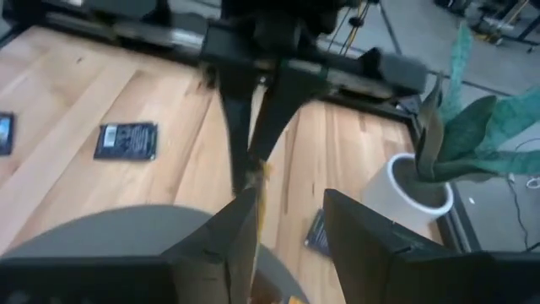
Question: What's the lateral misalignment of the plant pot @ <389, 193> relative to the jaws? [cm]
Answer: Roughly 14.7 centimetres right.

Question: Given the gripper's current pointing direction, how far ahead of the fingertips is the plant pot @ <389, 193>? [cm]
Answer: Approximately 21.8 centimetres.

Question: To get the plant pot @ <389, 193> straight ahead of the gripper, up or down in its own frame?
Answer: Go down.

